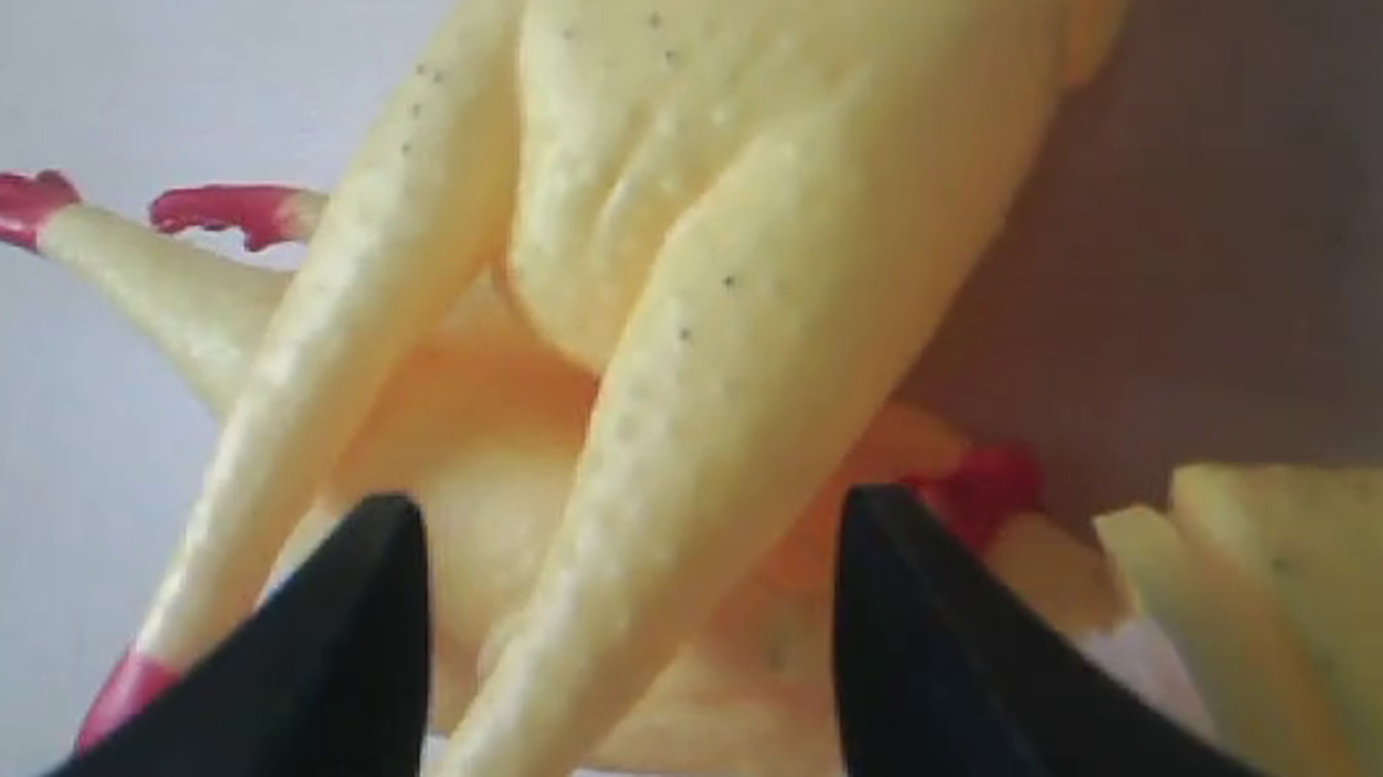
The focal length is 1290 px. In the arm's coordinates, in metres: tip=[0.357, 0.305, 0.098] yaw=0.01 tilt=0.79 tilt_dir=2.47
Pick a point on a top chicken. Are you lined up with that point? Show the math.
Top chicken: at (793, 114)
Spot straight below the gripper: (1067, 513)
Offset right in the image ~ -0.002 m
Offset up in the image ~ 0.052 m
Image right, in the arm's axes = (cos(yaw), sin(yaw)) = (cos(0.01), sin(0.01)) = (1.000, 0.010)
Image up, in the arm's axes = (-sin(yaw), cos(yaw)) = (-0.010, 1.000)
Move = offset right * image right + offset up * image up = -0.002 * (1.000, 0.010) + 0.052 * (-0.010, 1.000) = (-0.003, 0.052) m
Target = tip + move = (0.357, 0.305) + (-0.003, 0.052) = (0.354, 0.357) m
Distance to move = sqrt((-0.003)**2 + 0.052**2) = 0.052 m
Lined up (within 0.02 m)? 0.052 >= 0.02, so no
